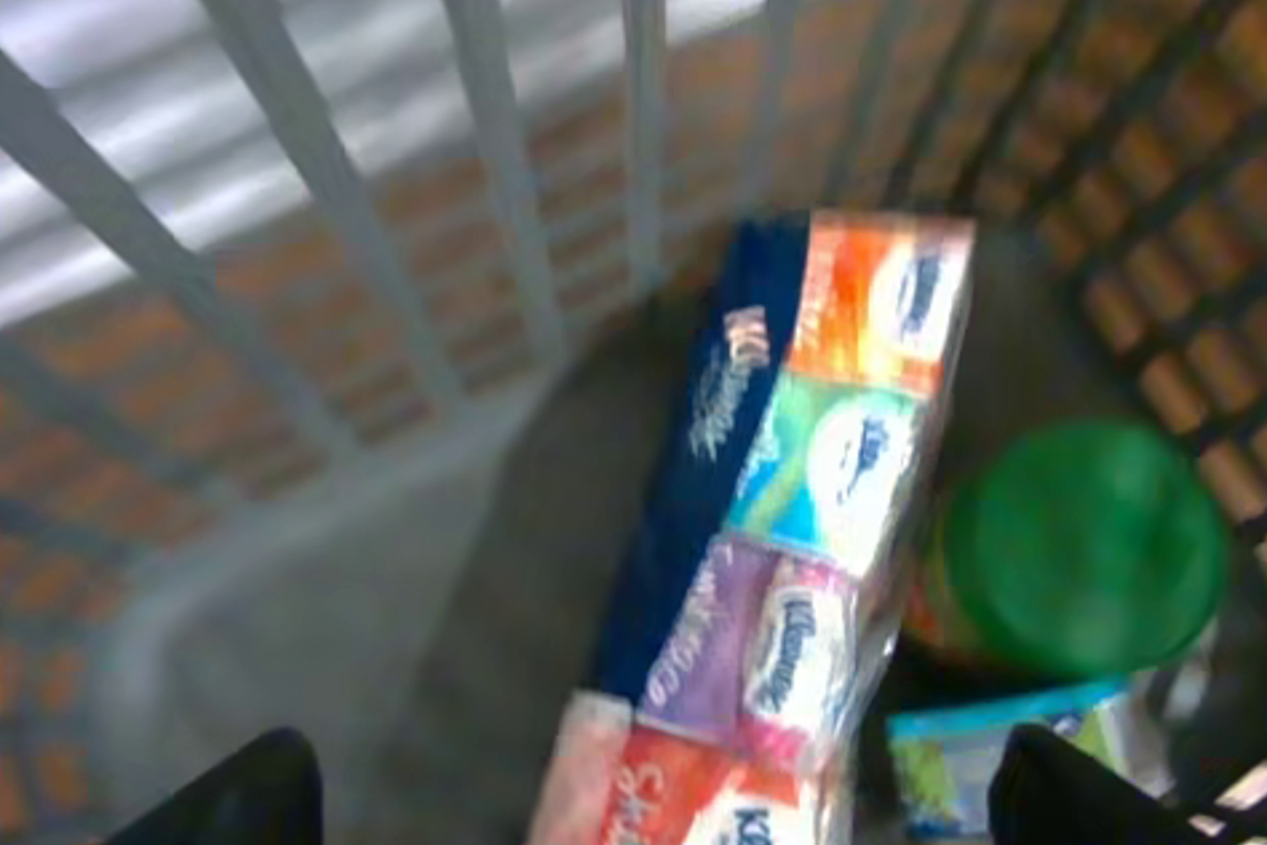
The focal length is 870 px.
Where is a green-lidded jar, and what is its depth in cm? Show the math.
Position in the image: (1075, 552)
Endpoints: (1052, 677), (1098, 422)
Size in the image = sqrt((1098 - 1052)^2 + (677 - 422)^2) = 259 px
Actual size ≈ 6.7 cm
Distance from the camera = focal length * actual size / size in the image = 870 * 6.7 / 259 = 22.5 cm
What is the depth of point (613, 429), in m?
0.30
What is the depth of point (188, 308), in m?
0.18
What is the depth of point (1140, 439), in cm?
22.5
